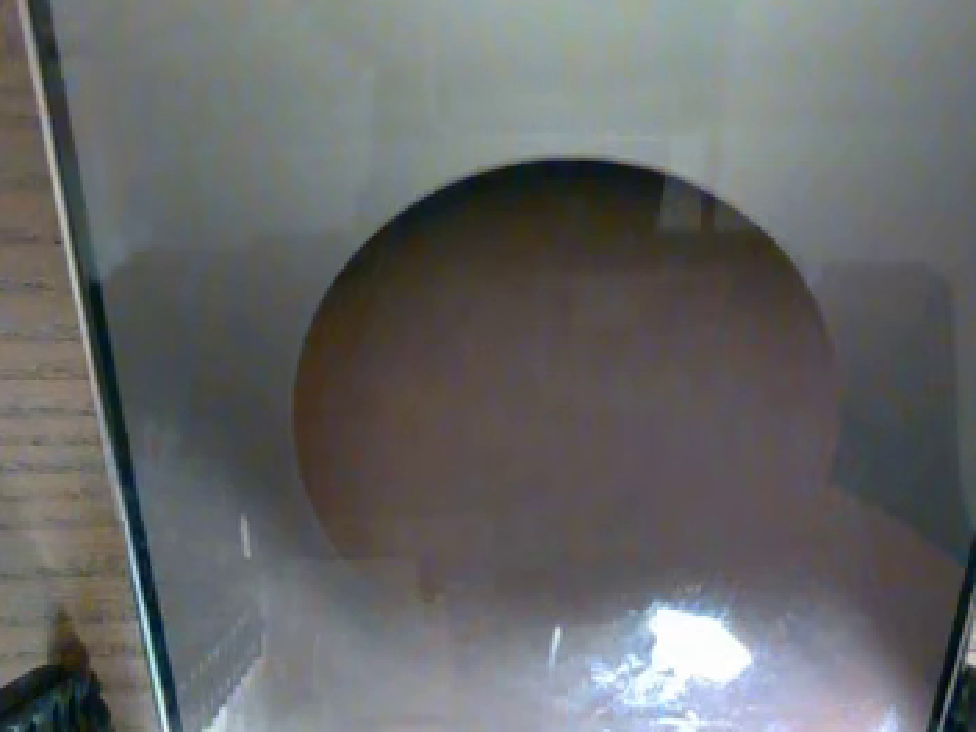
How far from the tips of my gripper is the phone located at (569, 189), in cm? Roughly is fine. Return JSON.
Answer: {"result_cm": 6}
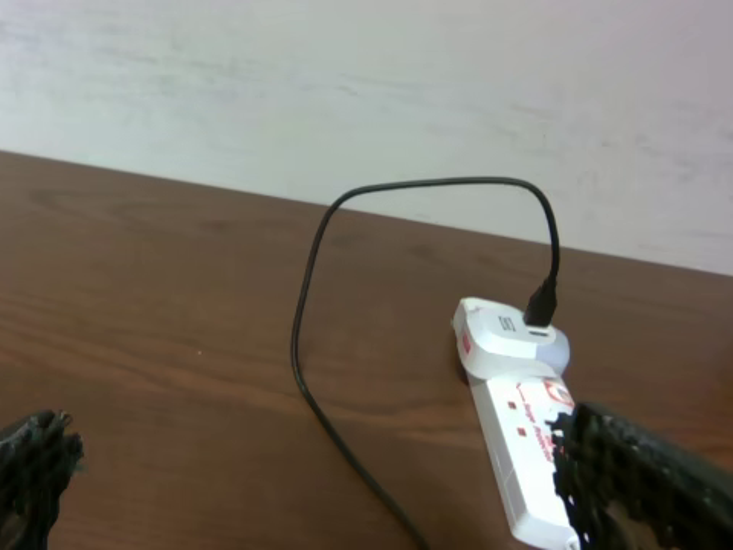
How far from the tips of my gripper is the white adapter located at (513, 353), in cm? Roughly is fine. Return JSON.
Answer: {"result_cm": 27}
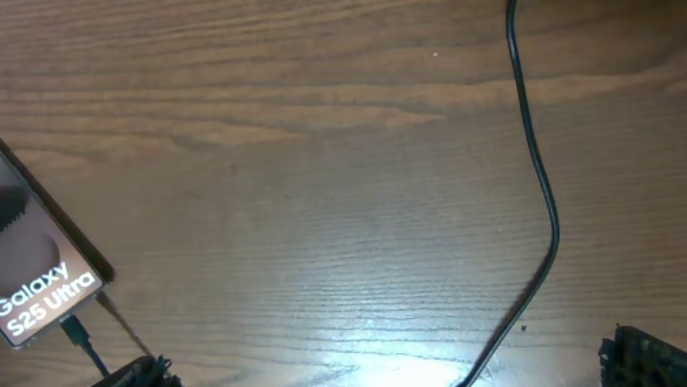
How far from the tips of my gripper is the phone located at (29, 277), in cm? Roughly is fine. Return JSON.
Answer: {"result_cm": 38}
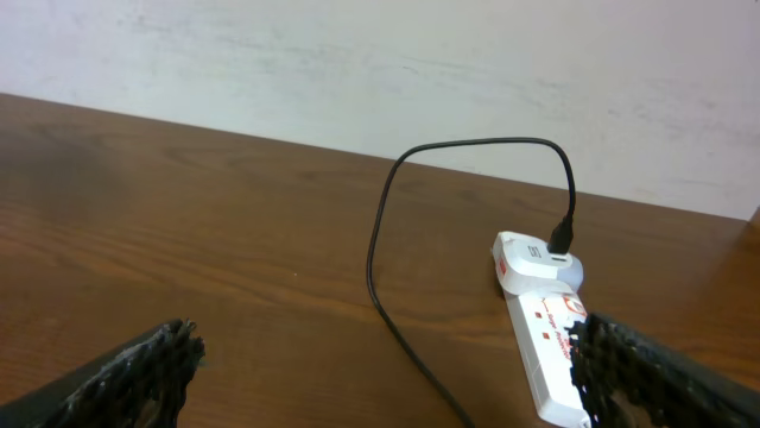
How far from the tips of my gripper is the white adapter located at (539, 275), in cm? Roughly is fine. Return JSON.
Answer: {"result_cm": 27}
